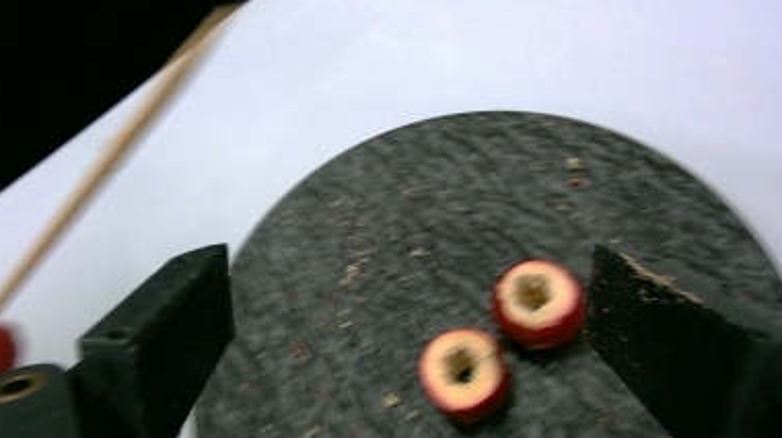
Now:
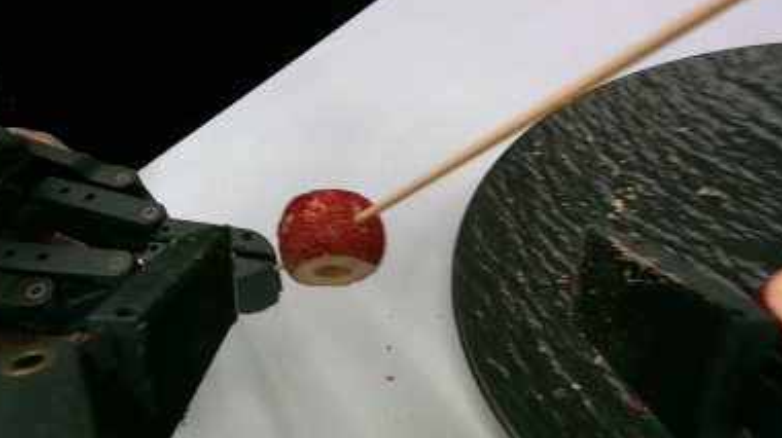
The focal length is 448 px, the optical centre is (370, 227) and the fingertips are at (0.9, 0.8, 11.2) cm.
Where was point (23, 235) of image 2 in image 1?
out of view
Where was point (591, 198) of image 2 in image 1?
[332, 263]
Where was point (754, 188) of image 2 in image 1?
[450, 248]
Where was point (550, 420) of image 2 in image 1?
out of view
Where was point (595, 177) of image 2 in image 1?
[338, 241]
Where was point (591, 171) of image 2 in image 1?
[337, 234]
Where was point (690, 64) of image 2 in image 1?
[425, 127]
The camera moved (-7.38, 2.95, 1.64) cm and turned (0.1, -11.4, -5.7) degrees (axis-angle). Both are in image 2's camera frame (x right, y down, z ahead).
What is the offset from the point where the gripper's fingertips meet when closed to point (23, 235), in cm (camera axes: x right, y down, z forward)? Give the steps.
In image 1: out of view, so can't triangulate
Depth ≈ 17.0 cm
Right of the camera = (x - centre x) * depth / focal length = (23 - 370) * 17.0 / 448 = -13.2 cm
Down from the camera = (y - centre y) * depth / focal length = (235 - 227) * 17.0 / 448 = 0.3 cm
From the fingertips = (right, down, depth) - fingertips = (-13.2, 0.3, 17.0) - (0.9, 0.8, 11.2) = (-14.1, -0.5, 5.8) cm
Would closing now pinch that exact spot? no
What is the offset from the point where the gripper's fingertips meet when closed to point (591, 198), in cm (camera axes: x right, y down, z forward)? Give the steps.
In image 1: (332, 263)
Lens distortion: small
With the camera's turn undone = (332, 263) rotated by (-0.1, 11.4, 5.7) degrees = (418, 264)
Shift in x = 418 - 591 = -173 px
Pixels from centre = 418 - 370 = 48 px
Depth = (focal length * move right - pixels from centre * move ahead) / shift = (448 * (-7.38) - 48 * 1.64) / (-173) = (-3306.24 - 78.72) / (-173) = -3384.96 / (-173) = 19.6 cm
Right of the camera = (x - centre x) * depth / focal length = (591 - 370) * 19.6 / 448 = 9.7 cm
Down from the camera = (y - centre y) * depth / focal length = (198 - 227) * 19.6 / 448 = -1.3 cm
From the fingertips = (right, down, depth) - fingertips = (9.7, -1.3, 19.6) - (0.9, 0.8, 11.2) = (8.8, -2.1, 8.4) cm
Would closing now pinch that exact spot? no
